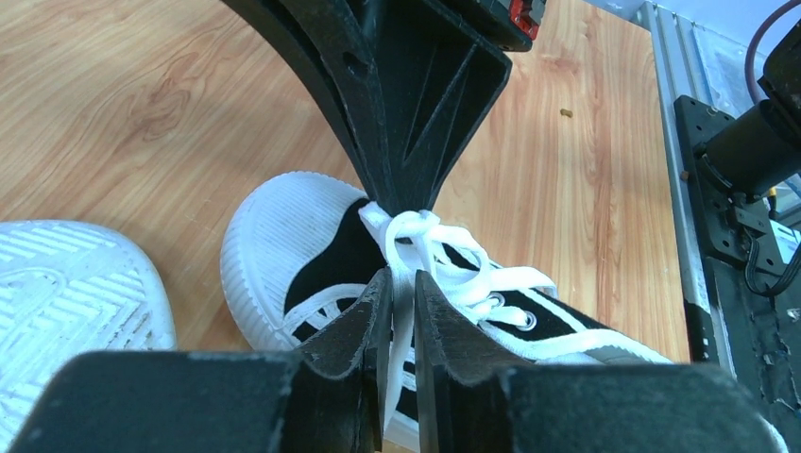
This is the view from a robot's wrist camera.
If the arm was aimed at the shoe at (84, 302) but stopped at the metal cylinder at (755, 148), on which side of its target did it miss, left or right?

Right.

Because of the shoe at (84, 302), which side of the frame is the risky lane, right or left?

Left.

